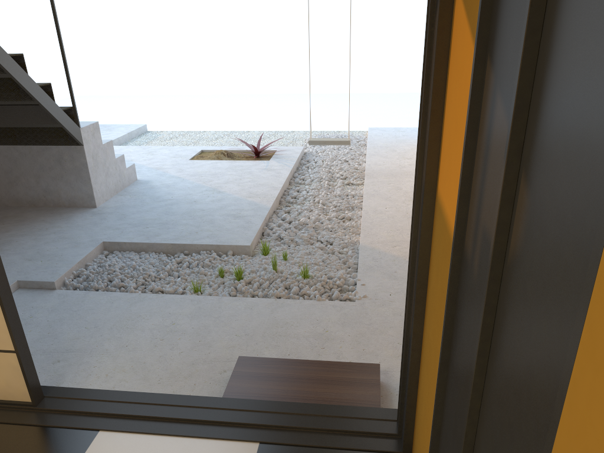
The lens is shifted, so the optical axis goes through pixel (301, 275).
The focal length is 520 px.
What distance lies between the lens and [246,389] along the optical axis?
238 centimetres

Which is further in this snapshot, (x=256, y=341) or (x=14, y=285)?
(x=14, y=285)

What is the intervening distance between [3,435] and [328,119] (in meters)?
11.9

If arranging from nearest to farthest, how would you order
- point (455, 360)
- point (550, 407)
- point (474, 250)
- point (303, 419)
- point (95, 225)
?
point (550, 407), point (474, 250), point (455, 360), point (303, 419), point (95, 225)

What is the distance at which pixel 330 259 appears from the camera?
390cm

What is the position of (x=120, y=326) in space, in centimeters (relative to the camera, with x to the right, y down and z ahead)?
(-108, 30, 309)

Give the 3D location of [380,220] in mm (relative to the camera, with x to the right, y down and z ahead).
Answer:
(691, -486, 4571)

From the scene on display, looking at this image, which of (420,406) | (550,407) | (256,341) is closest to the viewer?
(550,407)

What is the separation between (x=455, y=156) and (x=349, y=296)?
7.22 feet

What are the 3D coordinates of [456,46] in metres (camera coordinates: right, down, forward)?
(0.36, -0.54, 1.22)

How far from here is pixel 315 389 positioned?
2367 mm

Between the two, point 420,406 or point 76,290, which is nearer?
point 420,406

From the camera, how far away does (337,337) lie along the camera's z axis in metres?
2.93

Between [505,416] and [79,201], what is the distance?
4.83 metres

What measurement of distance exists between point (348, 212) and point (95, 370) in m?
2.84

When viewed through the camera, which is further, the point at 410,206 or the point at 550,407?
the point at 410,206

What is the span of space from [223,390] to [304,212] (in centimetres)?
264

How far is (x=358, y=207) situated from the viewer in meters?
4.95

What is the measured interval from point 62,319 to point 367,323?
6.07 feet

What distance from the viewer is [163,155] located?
671cm

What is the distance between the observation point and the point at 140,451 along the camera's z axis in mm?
2011

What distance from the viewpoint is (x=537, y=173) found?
2.18 feet

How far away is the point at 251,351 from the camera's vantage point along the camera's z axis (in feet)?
9.28
